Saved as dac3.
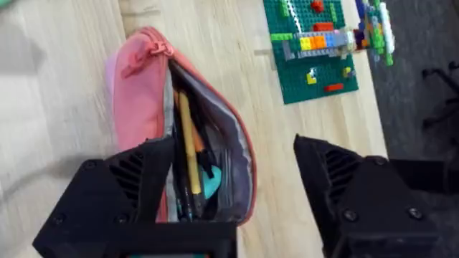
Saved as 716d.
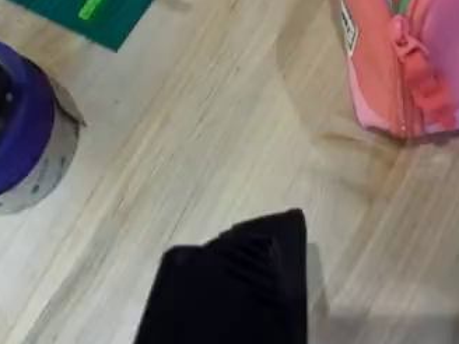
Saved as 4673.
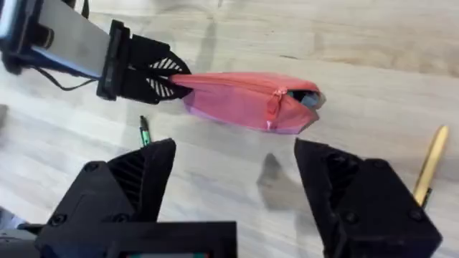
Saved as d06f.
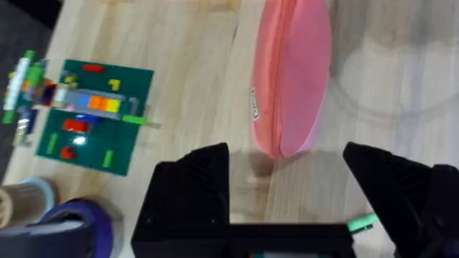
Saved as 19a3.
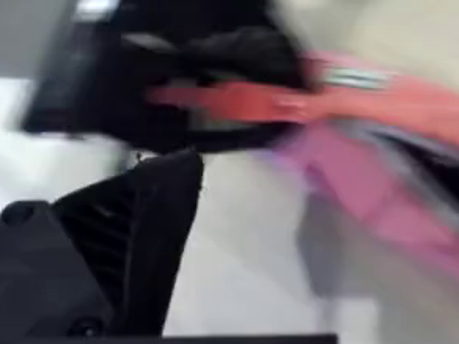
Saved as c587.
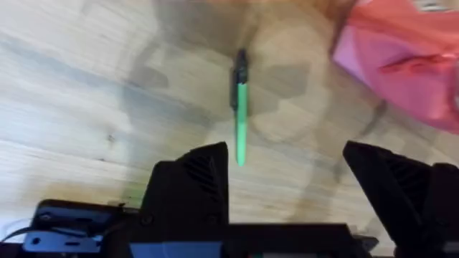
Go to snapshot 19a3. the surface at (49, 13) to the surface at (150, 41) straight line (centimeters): 5
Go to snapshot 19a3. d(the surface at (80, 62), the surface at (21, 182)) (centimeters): 25
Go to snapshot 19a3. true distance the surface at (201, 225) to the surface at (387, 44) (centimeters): 17
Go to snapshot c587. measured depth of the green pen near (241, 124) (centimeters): 29
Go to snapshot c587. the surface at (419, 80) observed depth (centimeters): 24
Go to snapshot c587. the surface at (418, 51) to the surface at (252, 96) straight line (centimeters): 15
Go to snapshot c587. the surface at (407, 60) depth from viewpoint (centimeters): 23
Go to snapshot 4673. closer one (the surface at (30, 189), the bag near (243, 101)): bag near (243, 101)
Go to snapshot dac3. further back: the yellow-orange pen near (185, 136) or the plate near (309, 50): plate
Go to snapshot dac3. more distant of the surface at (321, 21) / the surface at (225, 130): surface at (321, 21)
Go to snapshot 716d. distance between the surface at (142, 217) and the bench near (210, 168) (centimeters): 5
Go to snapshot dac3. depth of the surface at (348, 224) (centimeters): 10
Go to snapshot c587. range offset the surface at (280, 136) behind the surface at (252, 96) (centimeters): 5
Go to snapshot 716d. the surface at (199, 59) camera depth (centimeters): 34
